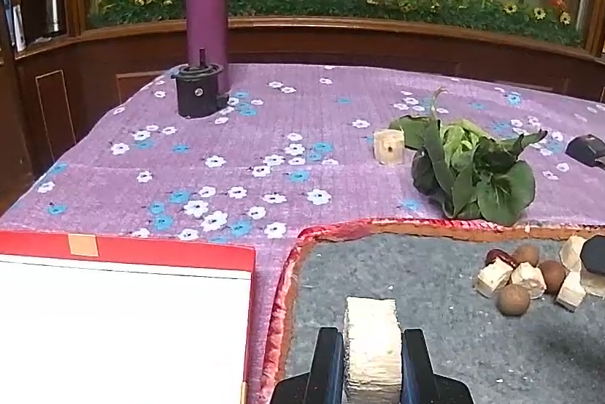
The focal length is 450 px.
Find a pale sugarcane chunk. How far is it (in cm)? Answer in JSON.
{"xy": [371, 359], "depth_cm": 10.4}
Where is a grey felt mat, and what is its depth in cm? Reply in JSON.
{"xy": [556, 403], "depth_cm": 24.4}
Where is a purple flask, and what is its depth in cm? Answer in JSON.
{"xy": [207, 12], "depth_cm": 55.6}
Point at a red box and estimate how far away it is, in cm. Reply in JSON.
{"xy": [111, 246], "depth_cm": 29.4}
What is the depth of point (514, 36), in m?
1.379
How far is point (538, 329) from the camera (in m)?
0.296
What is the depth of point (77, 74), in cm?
123.0
